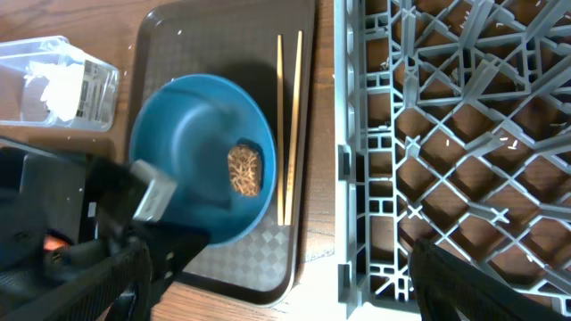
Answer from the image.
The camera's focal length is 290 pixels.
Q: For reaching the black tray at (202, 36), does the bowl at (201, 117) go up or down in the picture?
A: Up.
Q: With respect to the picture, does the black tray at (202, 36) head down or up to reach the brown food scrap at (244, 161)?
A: Down.
